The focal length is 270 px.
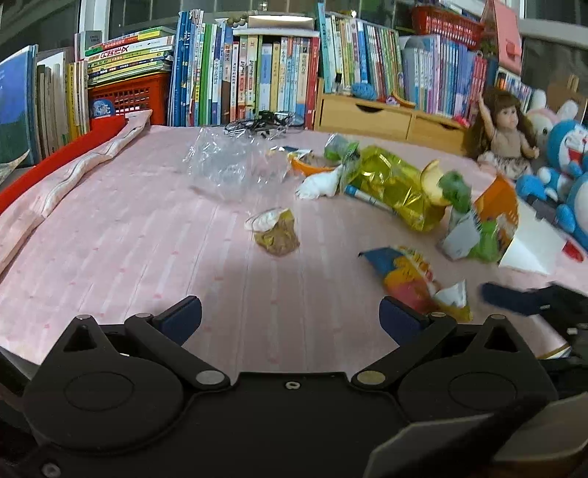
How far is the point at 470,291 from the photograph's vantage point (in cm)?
21.6

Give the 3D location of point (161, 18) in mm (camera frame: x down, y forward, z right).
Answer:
(-742, 652, -453)

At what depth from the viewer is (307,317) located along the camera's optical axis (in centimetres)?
18.9

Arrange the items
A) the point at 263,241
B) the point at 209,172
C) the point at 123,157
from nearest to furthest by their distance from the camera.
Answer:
1. the point at 263,241
2. the point at 209,172
3. the point at 123,157

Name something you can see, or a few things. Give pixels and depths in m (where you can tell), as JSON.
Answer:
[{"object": "clear plastic bag", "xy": [235, 168]}, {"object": "gold foil bag", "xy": [397, 187], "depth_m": 0.294}, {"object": "small brown wrapper", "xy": [276, 235], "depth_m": 0.242}]

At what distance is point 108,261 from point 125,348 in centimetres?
16.5

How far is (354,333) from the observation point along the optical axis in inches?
7.05

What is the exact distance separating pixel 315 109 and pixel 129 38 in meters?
0.508

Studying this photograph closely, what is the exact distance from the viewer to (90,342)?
0.070 meters

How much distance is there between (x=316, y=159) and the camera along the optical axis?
378 millimetres

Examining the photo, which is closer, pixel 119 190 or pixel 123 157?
pixel 119 190

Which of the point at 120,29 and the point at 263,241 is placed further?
the point at 120,29

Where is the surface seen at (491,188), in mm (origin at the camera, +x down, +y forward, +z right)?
(-58, 294, 267)

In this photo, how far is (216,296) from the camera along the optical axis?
0.196m

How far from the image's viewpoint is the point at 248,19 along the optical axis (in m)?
0.511

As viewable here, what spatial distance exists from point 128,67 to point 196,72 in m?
0.176

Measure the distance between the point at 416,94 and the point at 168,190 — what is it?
24.94 inches

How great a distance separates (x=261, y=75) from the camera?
0.599 meters
